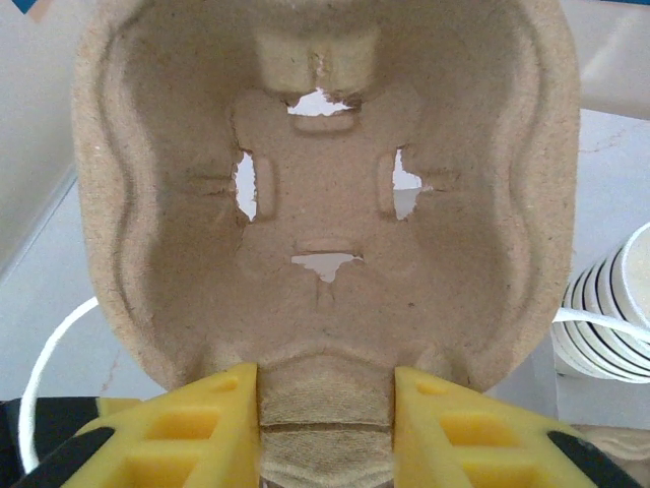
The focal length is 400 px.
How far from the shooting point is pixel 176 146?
0.09 metres

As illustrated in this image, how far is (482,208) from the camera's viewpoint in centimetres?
9.0

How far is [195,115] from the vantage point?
0.10 meters

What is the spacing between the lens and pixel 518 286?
0.09 metres

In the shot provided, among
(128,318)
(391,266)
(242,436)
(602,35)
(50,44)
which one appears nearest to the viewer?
(242,436)

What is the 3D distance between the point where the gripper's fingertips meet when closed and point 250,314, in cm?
2.8

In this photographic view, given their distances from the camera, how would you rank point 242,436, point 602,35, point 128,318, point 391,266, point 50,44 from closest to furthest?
point 242,436 → point 128,318 → point 391,266 → point 602,35 → point 50,44

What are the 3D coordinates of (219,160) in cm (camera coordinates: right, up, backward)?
(-2.9, 2.3, -11.1)

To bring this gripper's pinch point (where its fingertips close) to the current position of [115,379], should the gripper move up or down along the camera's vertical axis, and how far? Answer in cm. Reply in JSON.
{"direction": "down", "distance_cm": 11.4}

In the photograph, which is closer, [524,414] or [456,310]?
[524,414]

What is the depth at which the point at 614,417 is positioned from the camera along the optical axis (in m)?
0.36

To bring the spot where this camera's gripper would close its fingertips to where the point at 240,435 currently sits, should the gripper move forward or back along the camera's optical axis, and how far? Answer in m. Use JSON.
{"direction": "back", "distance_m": 0.030}

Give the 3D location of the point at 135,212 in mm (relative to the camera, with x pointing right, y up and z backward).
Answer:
(-40, 7, -85)

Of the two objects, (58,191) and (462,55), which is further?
(58,191)

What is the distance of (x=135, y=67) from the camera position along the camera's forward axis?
0.271 ft

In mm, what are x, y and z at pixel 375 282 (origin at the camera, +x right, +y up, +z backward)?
(15, -11, -112)

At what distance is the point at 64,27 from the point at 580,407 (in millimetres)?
773

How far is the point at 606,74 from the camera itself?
45.4cm

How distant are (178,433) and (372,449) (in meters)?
0.04

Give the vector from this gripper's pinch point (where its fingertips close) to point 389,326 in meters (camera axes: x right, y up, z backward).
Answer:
(0.015, 0.013, -0.006)

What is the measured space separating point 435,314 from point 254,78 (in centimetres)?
7.9

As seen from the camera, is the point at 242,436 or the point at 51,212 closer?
the point at 242,436

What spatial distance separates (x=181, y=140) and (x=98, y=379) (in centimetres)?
43.4

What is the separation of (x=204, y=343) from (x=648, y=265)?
0.25 metres

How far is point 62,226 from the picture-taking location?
1.717 feet

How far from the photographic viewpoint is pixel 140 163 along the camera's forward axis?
8.4 centimetres

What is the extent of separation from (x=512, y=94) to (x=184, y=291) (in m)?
0.09
